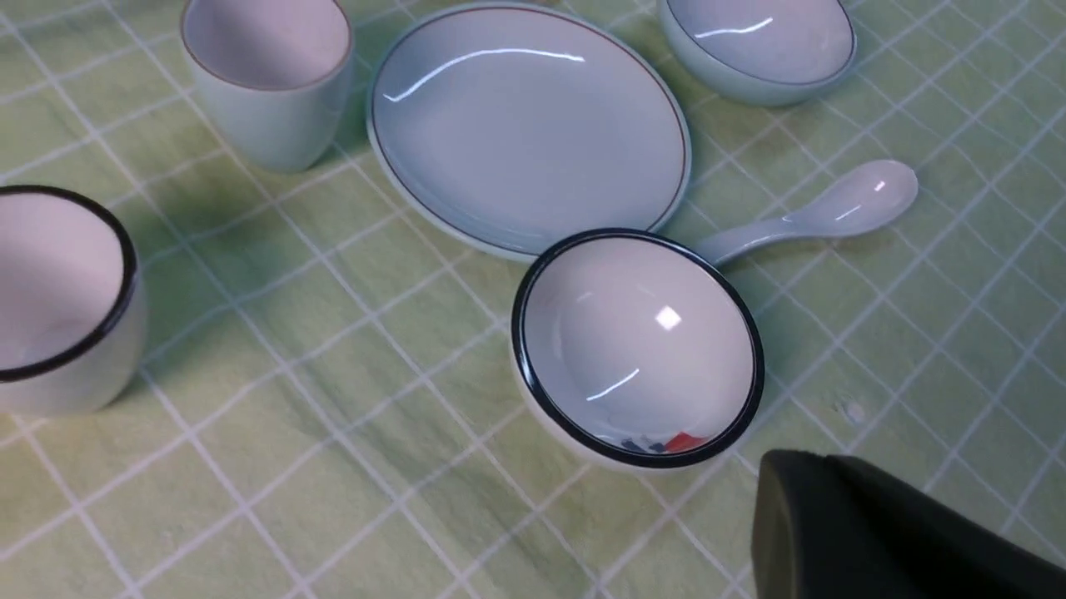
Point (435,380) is 0.0 centimetres above the table.
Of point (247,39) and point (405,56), point (405,56) is lower.
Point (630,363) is 2.0 centimetres above the table.
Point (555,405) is 5.1 centimetres above the table.
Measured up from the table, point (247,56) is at 4.3 centimetres.
